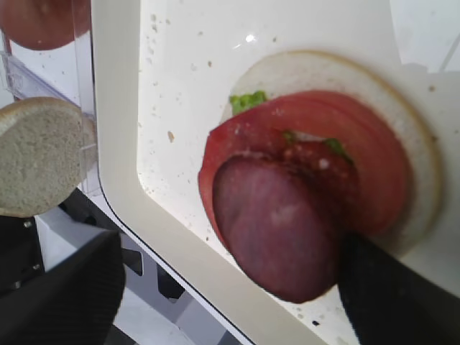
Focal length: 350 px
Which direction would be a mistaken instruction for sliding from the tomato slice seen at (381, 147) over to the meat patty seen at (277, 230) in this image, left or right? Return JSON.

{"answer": "right"}

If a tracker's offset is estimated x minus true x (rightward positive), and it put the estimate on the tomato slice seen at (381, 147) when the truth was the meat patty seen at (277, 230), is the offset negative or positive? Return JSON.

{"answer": "positive"}

